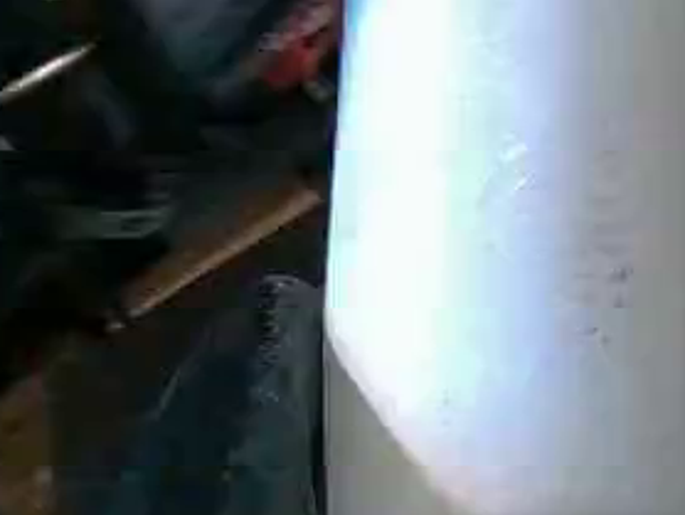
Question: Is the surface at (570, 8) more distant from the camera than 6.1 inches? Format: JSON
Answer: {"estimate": false}

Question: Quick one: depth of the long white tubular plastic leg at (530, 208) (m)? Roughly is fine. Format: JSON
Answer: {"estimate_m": 0.08}

